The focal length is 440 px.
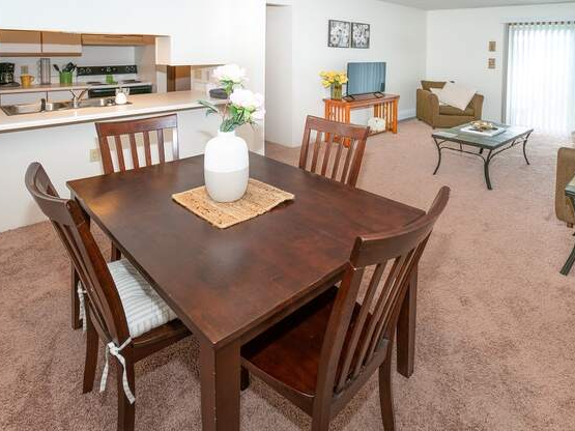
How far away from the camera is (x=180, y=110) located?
3.92 metres

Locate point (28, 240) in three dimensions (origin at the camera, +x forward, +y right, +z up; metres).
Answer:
(3.18, -1.81, -0.18)

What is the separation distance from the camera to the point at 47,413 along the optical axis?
1716 millimetres

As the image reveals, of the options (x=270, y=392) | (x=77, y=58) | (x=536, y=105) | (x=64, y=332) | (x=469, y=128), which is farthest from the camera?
(x=536, y=105)

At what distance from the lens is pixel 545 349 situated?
2.02m

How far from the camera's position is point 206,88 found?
179 inches

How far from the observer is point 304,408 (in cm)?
126

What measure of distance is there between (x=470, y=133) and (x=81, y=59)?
16.8 feet

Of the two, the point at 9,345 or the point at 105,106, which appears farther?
the point at 105,106

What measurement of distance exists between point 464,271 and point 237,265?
1901 mm

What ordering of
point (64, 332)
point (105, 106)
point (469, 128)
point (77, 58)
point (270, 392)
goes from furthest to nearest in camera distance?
1. point (77, 58)
2. point (469, 128)
3. point (105, 106)
4. point (64, 332)
5. point (270, 392)

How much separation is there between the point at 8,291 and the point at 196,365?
1327 mm

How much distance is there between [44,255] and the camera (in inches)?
117

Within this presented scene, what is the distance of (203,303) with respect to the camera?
1.15 meters

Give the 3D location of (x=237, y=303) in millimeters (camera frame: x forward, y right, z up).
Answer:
(1145, -127, -225)

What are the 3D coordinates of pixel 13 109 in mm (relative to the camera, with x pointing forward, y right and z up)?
(3584, -2146, 835)

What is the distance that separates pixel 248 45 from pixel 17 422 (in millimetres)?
3738

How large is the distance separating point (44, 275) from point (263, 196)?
166 centimetres

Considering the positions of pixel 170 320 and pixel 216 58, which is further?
pixel 216 58

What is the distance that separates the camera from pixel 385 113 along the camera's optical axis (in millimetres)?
7063

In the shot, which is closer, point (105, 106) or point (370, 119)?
point (105, 106)

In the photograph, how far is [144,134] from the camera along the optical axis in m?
2.43

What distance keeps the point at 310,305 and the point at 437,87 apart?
7.07 meters
